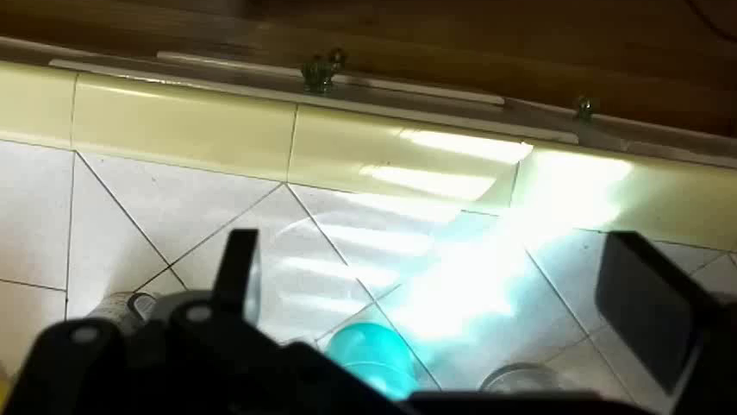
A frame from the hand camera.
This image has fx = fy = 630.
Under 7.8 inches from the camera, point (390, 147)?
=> Nope.
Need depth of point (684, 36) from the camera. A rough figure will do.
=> Roughly 51 inches from the viewpoint.
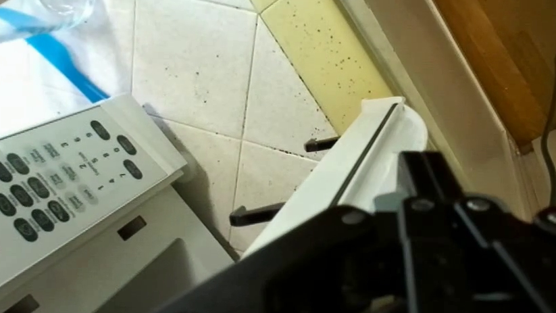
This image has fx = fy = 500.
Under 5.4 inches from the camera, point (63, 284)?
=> Nope.
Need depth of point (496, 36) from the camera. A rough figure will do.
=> Roughly 45 inches from the viewpoint.
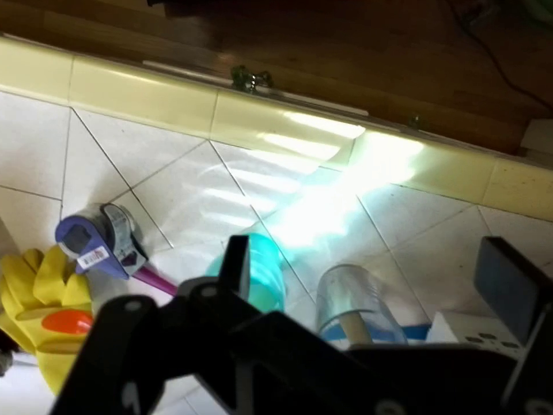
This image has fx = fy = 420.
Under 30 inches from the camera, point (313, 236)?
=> Yep.
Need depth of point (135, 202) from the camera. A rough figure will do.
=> Roughly 19 inches from the viewpoint.
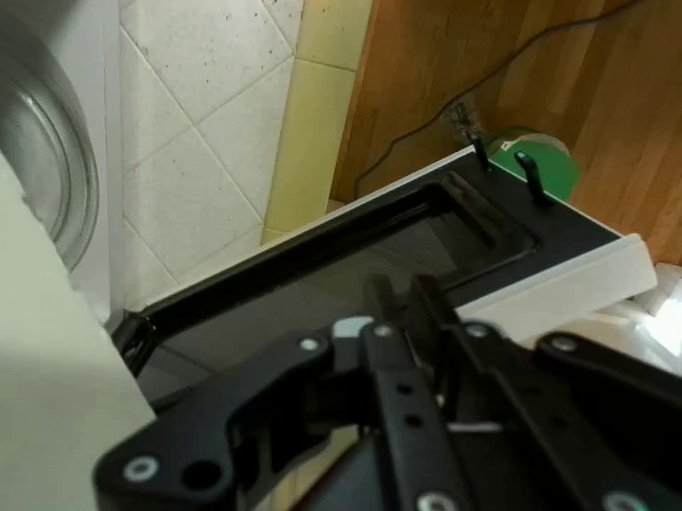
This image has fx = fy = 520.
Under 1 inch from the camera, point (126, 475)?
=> Nope.
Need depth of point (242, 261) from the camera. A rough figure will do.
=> Roughly 19 inches from the viewpoint.
